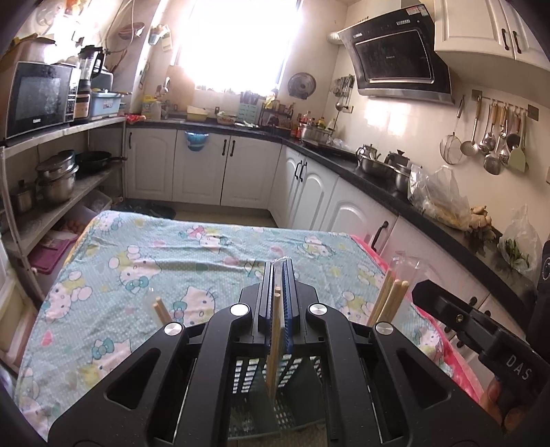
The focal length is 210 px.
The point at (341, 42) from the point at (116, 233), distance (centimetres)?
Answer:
About 249.5 centimetres apart.
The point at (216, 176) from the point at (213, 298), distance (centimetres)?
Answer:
About 139.0 centimetres apart.
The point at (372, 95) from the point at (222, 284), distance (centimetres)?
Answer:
About 167.7 centimetres apart.
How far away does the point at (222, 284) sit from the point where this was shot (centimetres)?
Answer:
Looks like 36.6 centimetres.
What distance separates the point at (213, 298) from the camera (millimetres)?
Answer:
Roughly 331 millimetres from the viewpoint.
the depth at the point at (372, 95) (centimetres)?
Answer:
Approximately 131.6 centimetres.
